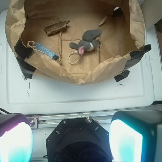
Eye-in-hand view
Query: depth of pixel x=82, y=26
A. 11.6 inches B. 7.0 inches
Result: A. 11.6 inches
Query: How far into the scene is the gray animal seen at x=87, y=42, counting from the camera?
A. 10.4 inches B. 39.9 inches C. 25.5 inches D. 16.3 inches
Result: A. 10.4 inches
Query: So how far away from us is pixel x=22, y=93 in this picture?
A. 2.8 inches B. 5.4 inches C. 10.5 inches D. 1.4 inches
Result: C. 10.5 inches
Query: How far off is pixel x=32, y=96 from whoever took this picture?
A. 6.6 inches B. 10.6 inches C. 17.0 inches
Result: B. 10.6 inches
